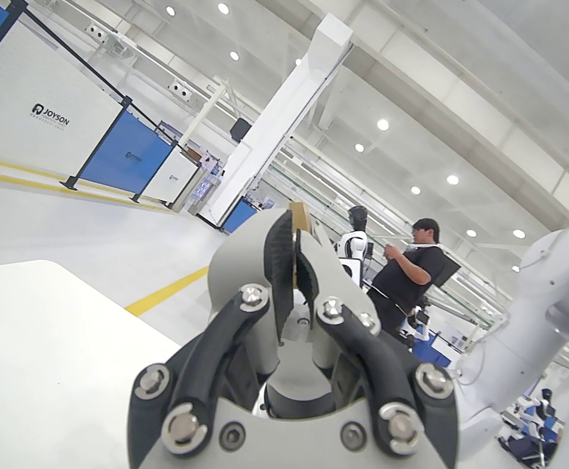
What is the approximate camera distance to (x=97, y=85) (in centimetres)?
261.0

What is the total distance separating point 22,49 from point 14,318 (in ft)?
7.912

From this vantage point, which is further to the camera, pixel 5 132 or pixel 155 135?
pixel 155 135

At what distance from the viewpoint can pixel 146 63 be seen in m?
6.226

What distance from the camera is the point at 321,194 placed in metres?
6.564

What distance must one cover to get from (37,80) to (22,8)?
52.6cm

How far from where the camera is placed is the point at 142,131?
11.729 feet

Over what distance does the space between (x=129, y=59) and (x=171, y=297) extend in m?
6.176

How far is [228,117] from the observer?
6687 millimetres

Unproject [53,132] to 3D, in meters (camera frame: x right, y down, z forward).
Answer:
(-2.042, -0.898, 2.526)

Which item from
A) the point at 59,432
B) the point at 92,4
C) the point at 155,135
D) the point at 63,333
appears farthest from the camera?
the point at 92,4

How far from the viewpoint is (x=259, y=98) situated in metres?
6.977

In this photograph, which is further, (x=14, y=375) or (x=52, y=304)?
(x=52, y=304)

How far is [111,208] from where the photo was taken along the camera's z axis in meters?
3.231

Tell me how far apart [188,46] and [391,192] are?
5850mm

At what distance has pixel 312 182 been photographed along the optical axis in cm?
661.4

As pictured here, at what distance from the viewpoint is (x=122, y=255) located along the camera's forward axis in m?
2.454

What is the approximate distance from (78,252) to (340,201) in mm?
5416

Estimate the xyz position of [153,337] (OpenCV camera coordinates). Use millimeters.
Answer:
(-267, 212, 589)

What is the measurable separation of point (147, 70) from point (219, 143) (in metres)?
2.124

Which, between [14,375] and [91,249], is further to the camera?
[91,249]

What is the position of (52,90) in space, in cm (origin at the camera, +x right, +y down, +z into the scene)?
(-184.7, -115.0, 225.3)

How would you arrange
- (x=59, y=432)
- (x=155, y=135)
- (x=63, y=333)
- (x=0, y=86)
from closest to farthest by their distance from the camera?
1. (x=59, y=432)
2. (x=63, y=333)
3. (x=0, y=86)
4. (x=155, y=135)
